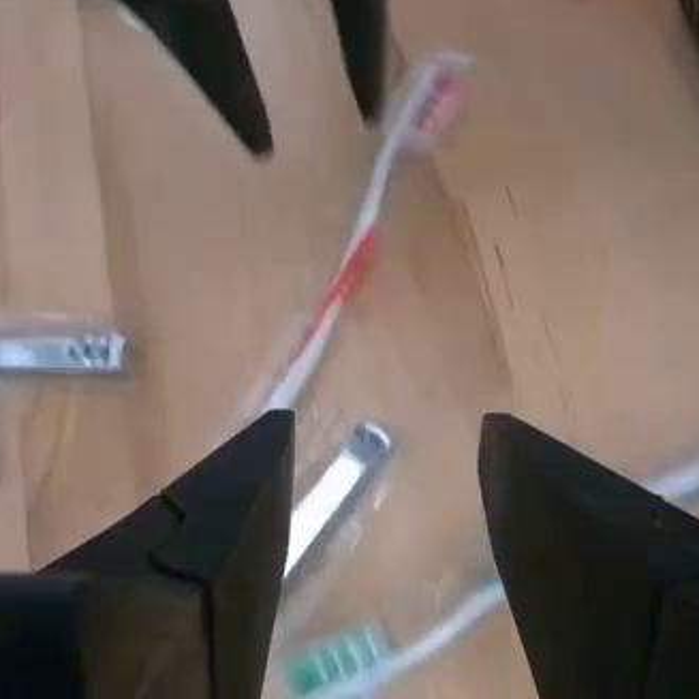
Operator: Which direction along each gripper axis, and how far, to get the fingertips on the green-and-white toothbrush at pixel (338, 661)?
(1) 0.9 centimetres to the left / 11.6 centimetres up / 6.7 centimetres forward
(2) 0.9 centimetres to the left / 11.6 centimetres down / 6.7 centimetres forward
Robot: 2
